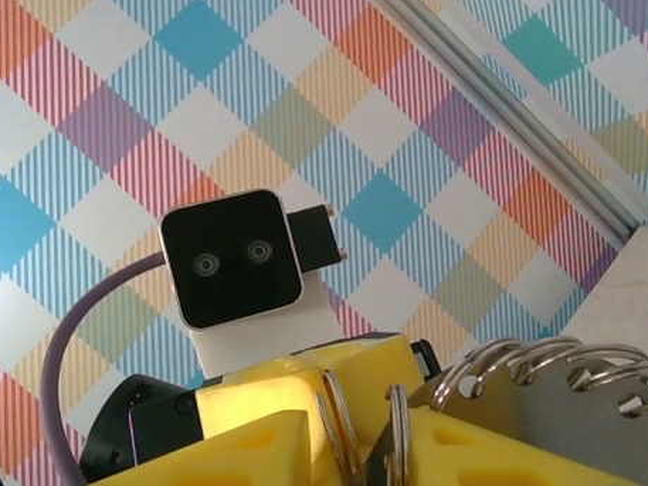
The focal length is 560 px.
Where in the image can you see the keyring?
(631,405)

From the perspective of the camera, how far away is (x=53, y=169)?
721 millimetres

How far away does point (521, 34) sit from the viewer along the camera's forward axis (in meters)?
0.70

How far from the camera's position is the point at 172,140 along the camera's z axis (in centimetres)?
74.8

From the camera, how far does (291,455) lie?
7.6 centimetres

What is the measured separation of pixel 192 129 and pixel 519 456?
2.406 feet

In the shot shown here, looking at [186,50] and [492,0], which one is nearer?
[492,0]

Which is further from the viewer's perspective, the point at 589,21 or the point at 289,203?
the point at 289,203

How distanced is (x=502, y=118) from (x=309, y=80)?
0.29 metres

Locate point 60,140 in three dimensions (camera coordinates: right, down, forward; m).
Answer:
(-0.340, -0.132, 0.724)

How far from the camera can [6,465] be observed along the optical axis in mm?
697

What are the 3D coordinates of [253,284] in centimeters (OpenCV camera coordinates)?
(-2.4, 1.4, 18.9)

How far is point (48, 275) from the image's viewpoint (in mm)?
715

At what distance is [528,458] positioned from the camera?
72 millimetres

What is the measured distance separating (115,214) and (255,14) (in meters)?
0.34

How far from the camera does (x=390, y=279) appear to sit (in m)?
0.79

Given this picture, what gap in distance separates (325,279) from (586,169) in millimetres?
428
